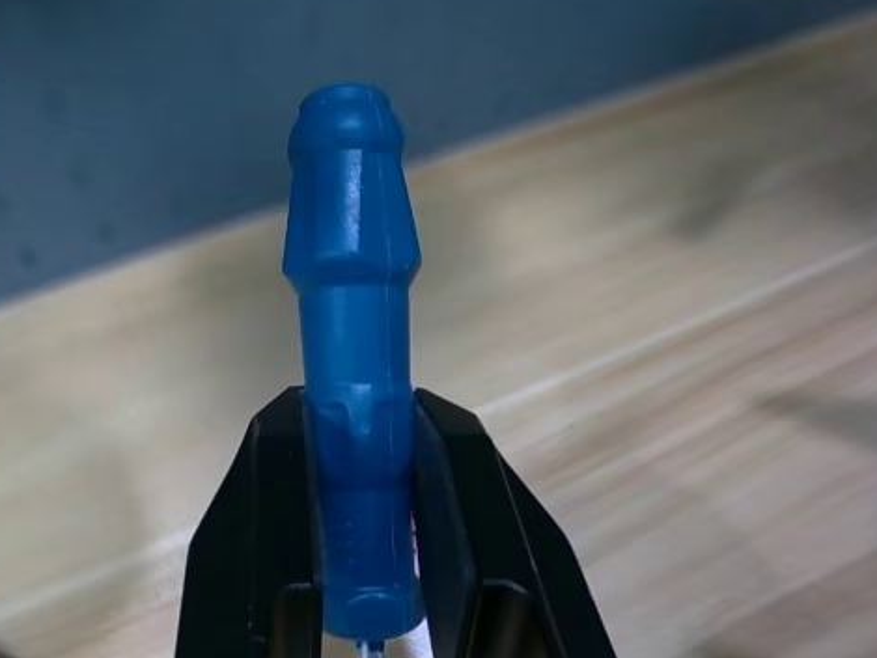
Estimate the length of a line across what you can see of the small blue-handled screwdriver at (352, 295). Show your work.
Physical size ≈ 9.2 cm
Endpoints: (349, 86), (357, 641)
Size in the image = √((357 - 349)² + (641 - 86)²) = 555 px
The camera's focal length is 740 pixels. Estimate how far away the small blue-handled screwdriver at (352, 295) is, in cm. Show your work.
Depth = focal length · physical size / size in the image = 740 · 9.2 / 555 = 12.3 cm
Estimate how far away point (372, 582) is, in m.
0.12
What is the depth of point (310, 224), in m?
0.12
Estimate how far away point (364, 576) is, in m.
0.12
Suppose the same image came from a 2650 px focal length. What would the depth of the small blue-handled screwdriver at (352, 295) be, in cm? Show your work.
Depth = focal length · physical size / size in the image = 2650 · 9.2 / 555 = 43.9 cm
